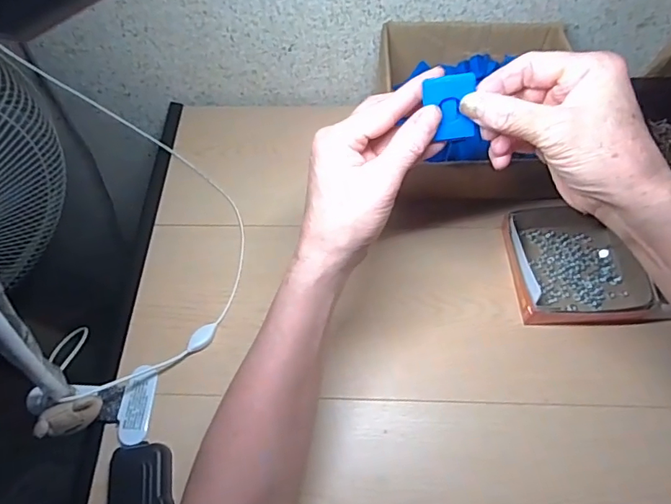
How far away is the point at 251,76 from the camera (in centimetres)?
64.4

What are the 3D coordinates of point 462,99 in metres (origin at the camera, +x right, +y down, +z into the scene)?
(0.084, -0.101, 0.327)

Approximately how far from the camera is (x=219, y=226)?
56.6 centimetres

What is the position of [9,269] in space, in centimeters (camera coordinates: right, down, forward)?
(-41.6, 2.2, 62.7)

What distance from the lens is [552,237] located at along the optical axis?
540 millimetres

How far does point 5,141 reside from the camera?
0.520m

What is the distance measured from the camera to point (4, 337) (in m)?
0.330

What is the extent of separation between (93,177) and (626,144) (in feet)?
2.601

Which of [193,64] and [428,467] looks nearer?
[428,467]

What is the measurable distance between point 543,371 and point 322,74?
0.438 meters

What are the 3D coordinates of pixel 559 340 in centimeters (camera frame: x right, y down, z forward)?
(21.9, 8.6, 48.1)

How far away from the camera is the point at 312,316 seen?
33.6 cm

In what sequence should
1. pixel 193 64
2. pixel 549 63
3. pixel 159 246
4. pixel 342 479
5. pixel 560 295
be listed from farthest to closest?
pixel 193 64
pixel 159 246
pixel 560 295
pixel 342 479
pixel 549 63

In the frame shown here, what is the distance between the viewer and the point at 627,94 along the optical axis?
297 mm

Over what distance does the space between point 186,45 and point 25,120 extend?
20.4 centimetres

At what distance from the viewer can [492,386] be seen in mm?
468

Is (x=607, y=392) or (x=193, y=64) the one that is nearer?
(x=607, y=392)

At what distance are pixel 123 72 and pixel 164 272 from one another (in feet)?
0.971

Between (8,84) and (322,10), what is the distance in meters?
0.348

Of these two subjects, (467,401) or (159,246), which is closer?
(467,401)

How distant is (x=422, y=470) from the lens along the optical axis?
431 millimetres

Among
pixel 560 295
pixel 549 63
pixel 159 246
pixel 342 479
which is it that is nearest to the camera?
pixel 549 63

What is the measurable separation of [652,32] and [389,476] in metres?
0.566
